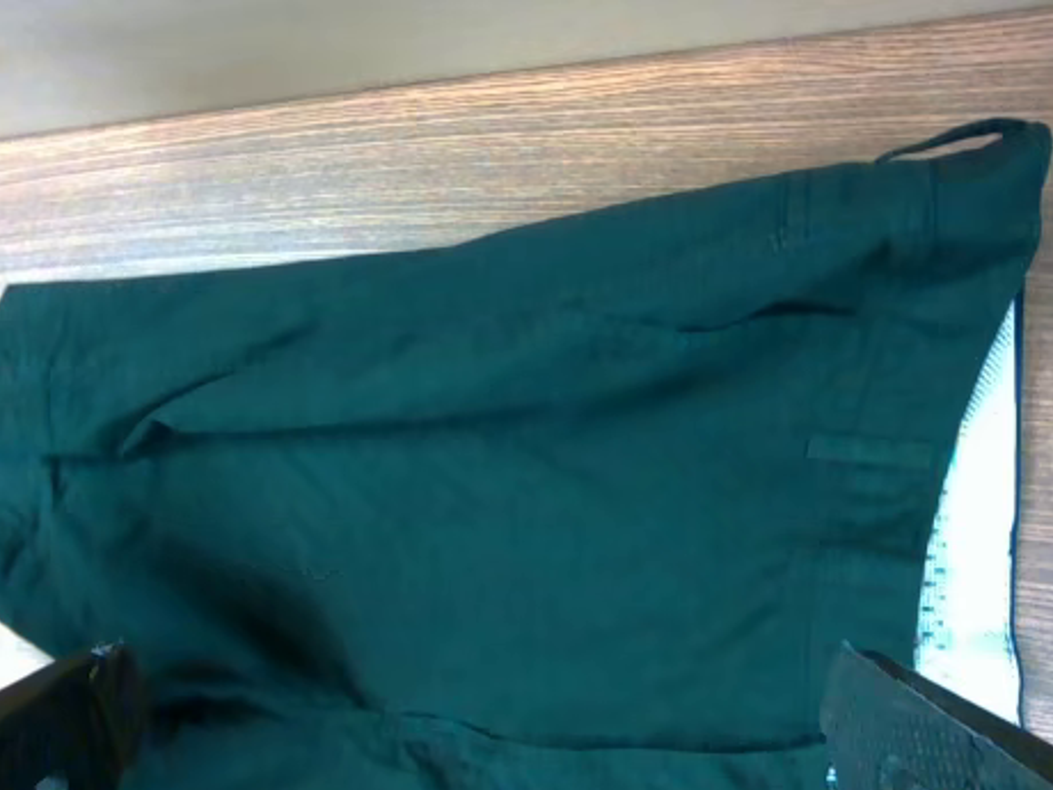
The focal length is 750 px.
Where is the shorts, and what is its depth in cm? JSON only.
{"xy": [491, 479], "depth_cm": 34.7}
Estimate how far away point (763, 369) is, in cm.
31.3
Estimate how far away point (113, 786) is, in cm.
9.0
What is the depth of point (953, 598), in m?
0.28
